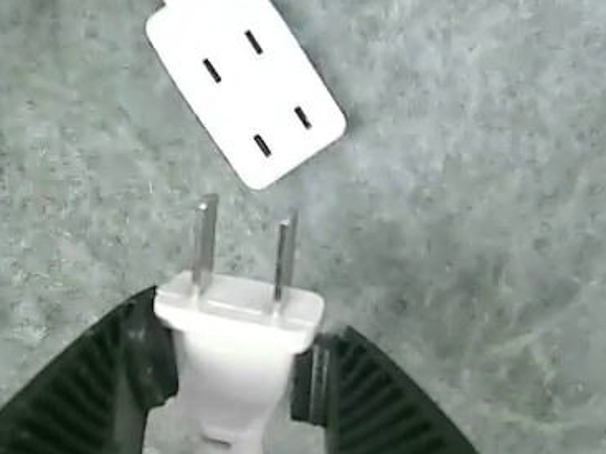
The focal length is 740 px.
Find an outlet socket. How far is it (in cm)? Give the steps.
Pixel: (243, 93)
Edges: (185, 99), (289, 28)
Apparent size = sqrt((289 - 185)^2 + (99 - 28)^2) = 126 px
Real size: about 3.0 cm
Distance = focal length * real size / apparent size = 740 * 3.0 / 126 = 17.6 cm
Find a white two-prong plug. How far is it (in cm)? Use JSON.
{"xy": [227, 392], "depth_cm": 12.4}
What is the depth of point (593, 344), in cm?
23.6
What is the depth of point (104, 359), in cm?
11.3
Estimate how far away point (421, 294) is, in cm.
22.3
